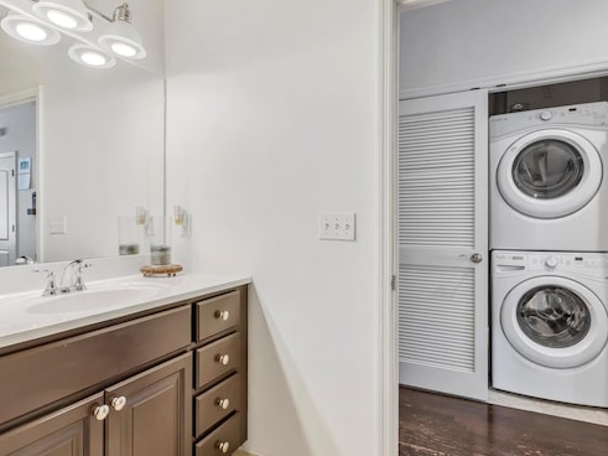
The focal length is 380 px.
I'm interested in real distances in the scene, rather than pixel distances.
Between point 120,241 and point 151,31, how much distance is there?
1.07 metres

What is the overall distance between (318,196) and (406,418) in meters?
1.49

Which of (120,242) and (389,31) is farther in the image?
(120,242)

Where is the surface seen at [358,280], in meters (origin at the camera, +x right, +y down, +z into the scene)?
(0.22, 0.21, 1.52)

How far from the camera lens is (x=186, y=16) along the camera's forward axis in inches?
74.8

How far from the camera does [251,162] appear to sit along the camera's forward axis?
1723mm

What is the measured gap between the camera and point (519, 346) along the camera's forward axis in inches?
96.2

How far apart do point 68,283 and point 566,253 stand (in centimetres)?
272

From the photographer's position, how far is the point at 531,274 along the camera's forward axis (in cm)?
242

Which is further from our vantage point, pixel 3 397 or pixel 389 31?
pixel 389 31

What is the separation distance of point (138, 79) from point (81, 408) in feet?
4.91

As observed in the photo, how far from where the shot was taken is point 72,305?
1.43 m

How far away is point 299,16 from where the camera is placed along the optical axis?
1611mm

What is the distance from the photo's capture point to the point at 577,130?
2.32 m

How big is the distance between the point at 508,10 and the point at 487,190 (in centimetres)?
117

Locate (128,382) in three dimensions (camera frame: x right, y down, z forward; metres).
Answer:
(-0.55, 0.48, 1.20)

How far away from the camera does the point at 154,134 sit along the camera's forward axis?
1928mm

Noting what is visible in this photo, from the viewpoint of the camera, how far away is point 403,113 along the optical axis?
2.59m

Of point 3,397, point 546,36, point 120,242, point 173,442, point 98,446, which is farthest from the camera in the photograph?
point 546,36

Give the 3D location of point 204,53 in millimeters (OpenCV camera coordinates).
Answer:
(-488, -860, 1852)

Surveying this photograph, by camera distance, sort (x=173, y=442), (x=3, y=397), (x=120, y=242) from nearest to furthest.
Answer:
1. (x=3, y=397)
2. (x=173, y=442)
3. (x=120, y=242)

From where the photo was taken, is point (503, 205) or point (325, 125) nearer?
point (325, 125)

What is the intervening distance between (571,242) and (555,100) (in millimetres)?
1183
